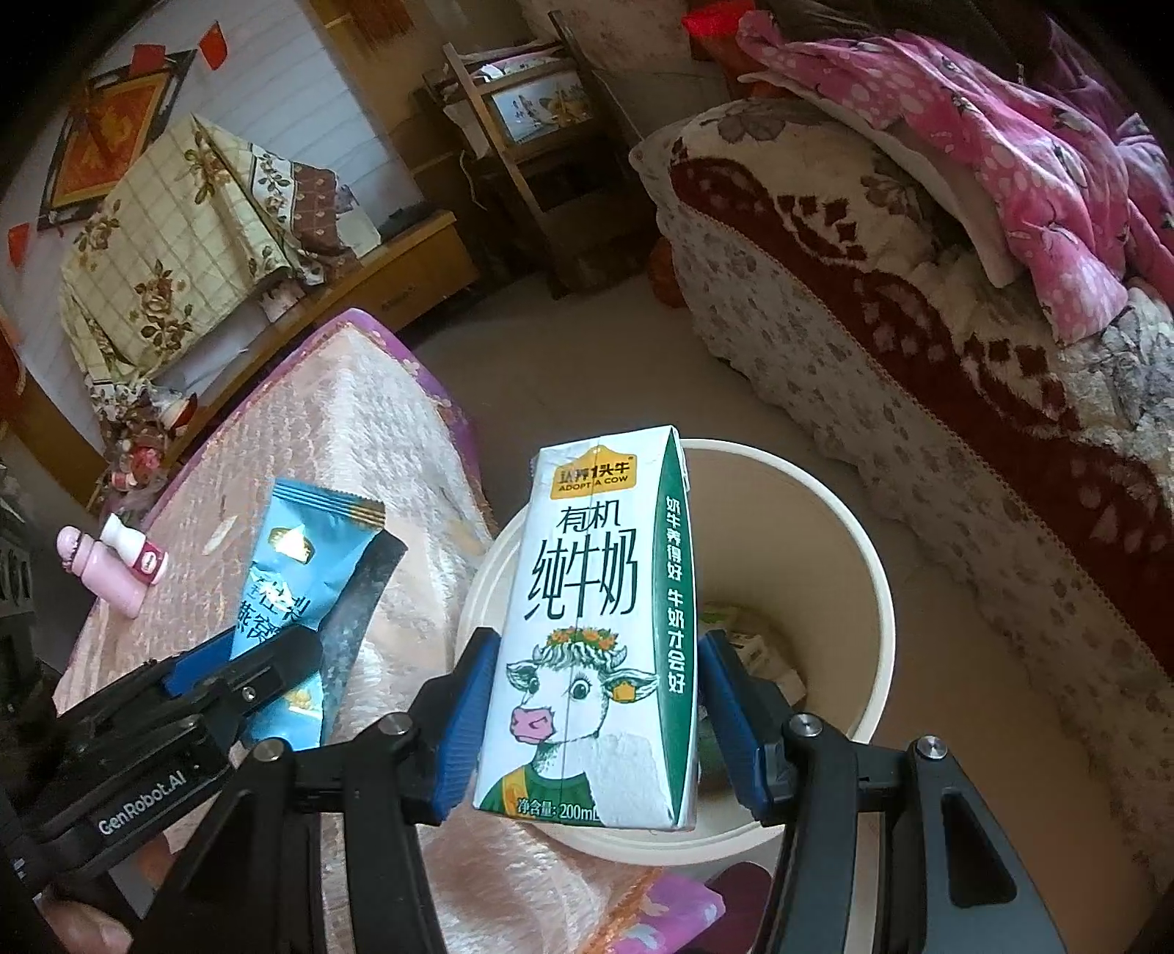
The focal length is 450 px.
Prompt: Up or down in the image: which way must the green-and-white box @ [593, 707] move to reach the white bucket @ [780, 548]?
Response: Up.

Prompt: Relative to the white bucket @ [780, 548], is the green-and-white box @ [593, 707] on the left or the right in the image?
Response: Left.

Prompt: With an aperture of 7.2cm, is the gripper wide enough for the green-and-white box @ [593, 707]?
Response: Yes.

